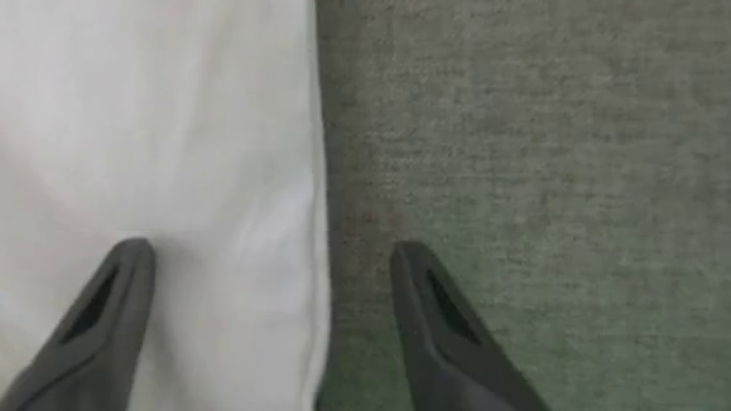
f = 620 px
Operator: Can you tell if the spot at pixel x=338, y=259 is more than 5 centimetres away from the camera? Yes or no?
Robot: Yes
